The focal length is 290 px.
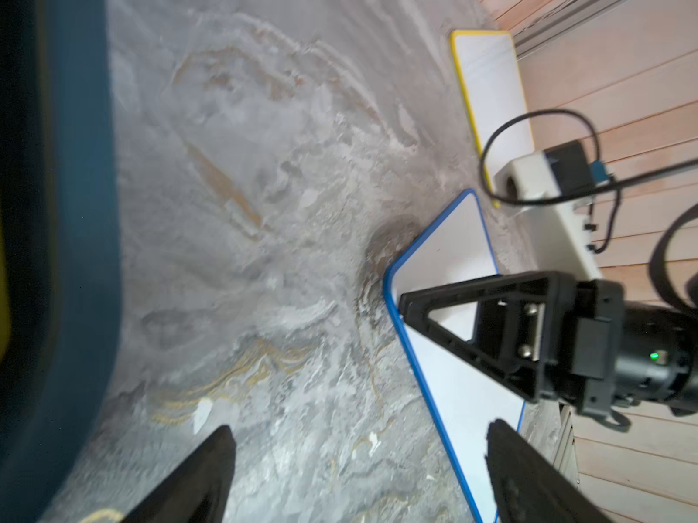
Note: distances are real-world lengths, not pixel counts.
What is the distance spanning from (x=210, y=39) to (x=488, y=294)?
19.4 centimetres

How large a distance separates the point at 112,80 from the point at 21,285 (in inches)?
3.01

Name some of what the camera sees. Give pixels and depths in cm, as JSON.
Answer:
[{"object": "box wall", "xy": [77, 226], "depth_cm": 10.7}]

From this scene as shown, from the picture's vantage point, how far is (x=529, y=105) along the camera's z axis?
23.48 inches

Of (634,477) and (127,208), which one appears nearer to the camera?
(127,208)

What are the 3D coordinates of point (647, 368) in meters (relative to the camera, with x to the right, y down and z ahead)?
(0.164, 0.055, 0.152)

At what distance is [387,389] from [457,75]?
34.4cm

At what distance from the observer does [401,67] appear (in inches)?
10.35

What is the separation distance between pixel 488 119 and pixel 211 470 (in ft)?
1.501

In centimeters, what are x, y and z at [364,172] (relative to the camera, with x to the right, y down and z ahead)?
(1.2, -6.1, 21.5)

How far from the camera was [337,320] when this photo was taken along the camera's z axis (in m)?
0.184

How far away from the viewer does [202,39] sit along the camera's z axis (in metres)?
0.144

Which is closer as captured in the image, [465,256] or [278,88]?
[278,88]

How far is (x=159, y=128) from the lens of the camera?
0.127 metres

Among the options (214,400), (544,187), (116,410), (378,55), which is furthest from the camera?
(378,55)

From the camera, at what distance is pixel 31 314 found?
9.6cm

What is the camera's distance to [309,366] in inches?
6.52

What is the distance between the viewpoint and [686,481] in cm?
50.8
